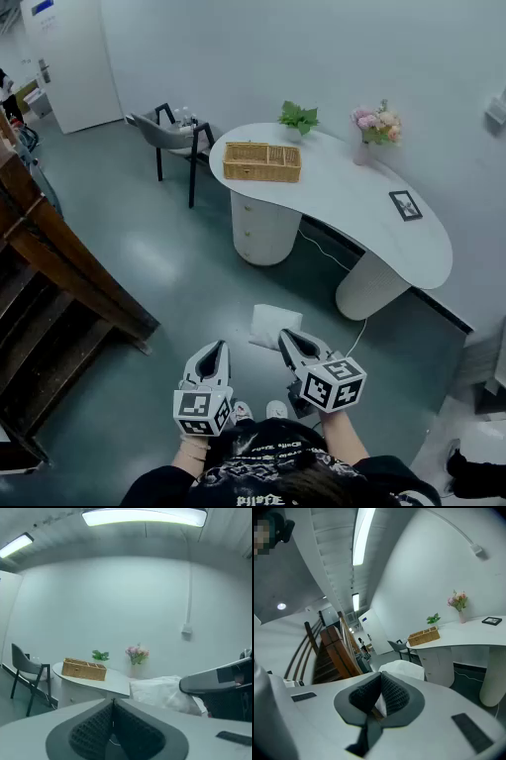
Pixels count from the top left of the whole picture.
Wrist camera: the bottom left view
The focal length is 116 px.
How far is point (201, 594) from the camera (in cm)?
108.2
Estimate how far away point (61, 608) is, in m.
1.602
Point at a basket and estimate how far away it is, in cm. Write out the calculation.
Location: (83, 669)
Edge pixels: (63, 666), (105, 673)
Size in the image = sqrt((105 - 63)**2 + (673 - 666)**2) = 43 px
Real size ~ 30.7 cm
Depth = focal length * real size / size in the image = 116 * 30.7 / 43 = 82.8 cm
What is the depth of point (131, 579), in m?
1.334
